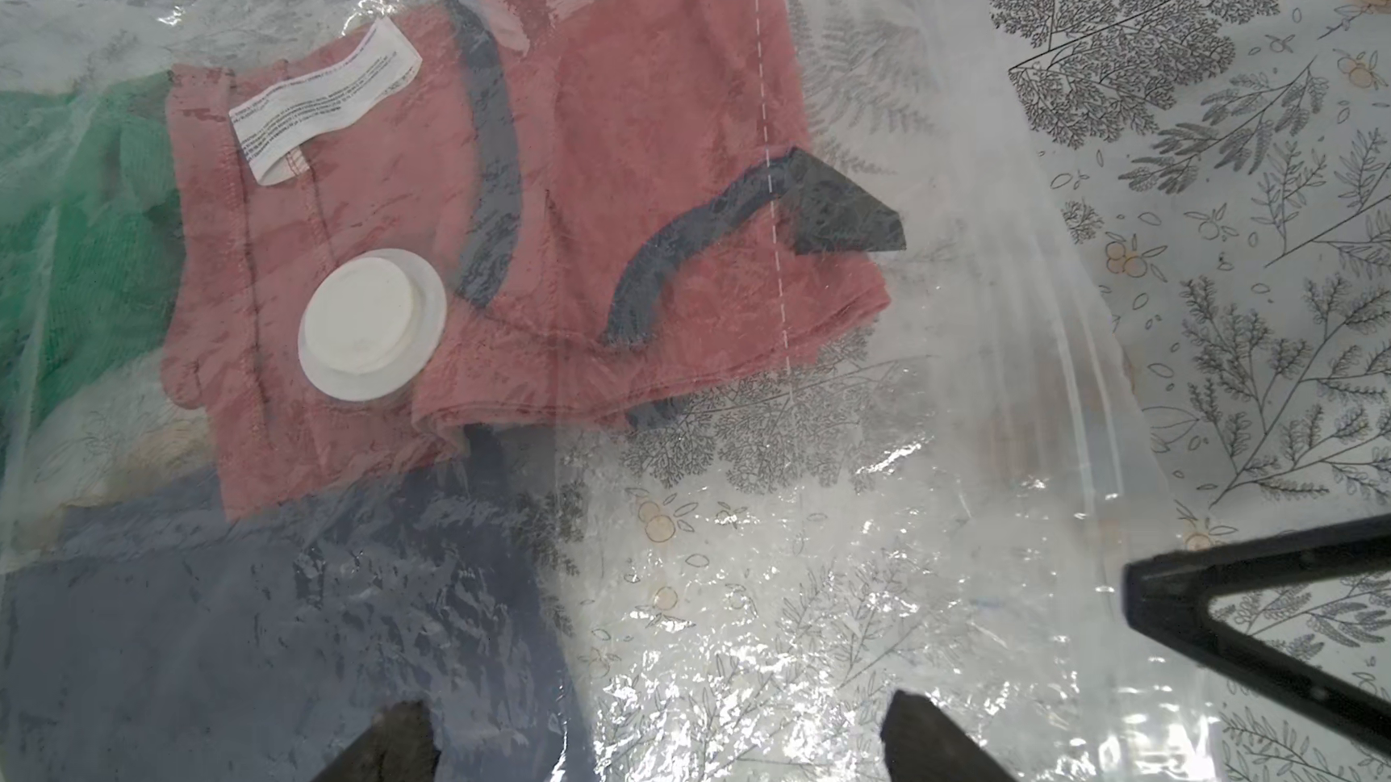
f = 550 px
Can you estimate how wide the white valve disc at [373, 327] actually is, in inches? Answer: 1.8 in
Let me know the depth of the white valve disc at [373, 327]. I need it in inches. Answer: 7.1 in
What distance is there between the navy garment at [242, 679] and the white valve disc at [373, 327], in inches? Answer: 5.2 in
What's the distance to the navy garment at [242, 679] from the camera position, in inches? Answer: 7.8 in
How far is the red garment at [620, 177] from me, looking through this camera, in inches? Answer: 8.1 in
